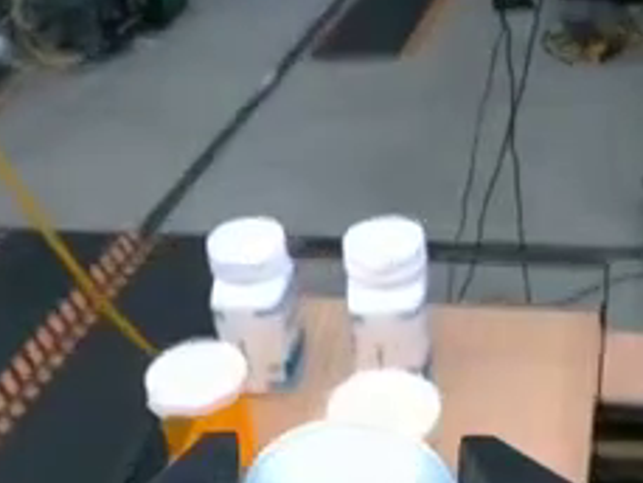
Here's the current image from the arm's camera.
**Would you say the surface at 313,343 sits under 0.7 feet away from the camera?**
no

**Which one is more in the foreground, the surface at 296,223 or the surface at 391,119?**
The surface at 296,223 is closer to the camera.

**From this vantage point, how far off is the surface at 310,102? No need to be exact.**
It's about 12 feet away.

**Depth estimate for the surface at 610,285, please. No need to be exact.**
8 feet or so.

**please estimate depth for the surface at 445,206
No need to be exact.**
About 9 feet from the camera.

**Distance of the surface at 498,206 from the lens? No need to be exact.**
I'd estimate 9 feet.

